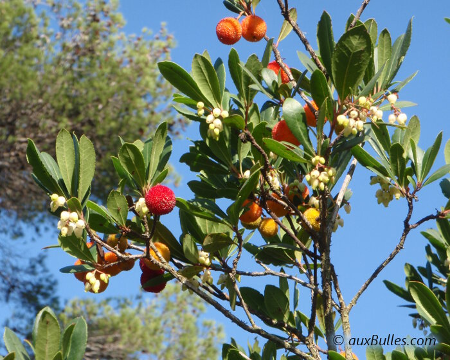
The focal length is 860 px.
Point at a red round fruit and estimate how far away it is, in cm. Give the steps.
Location: (160, 200)
Edges: (147, 191), (173, 209)
Apparent size = √((173 − 147)² + (209 − 191)²) = 32 px
True size ≈ 2.0 cm
Depth = focal length × true size / apparent size = 860 × 2.0 / 32 = 53.8 cm
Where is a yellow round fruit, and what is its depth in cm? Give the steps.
Location: (153, 255)
Edges: (147, 267), (166, 246)
Apparent size = √((166 − 147)² + (267 − 246)²) = 28 px
True size ≈ 1.9 cm
Depth = focal length × true size / apparent size = 860 × 1.9 / 28 = 58.4 cm
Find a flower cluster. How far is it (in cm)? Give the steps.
Location: (213, 119)
Edges: (201, 101), (218, 139)
Apparent size = √((218 − 201)² + (139 − 101)²) = 42 px
True size ≈ 2.7 cm
Depth = focal length × true size / apparent size = 860 × 2.7 / 42 = 55.3 cm
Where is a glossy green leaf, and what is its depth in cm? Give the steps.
Location: (351, 60)
Edges: (340, 98), (360, 26)
Apparent size = √((360 − 340)² + (98 − 26)²) = 75 px
True size ≈ 4.5 cm
Depth = focal length × true size / apparent size = 860 × 4.5 / 75 = 51.6 cm
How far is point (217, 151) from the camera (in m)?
0.577
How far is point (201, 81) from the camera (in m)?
0.566
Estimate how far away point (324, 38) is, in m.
0.547
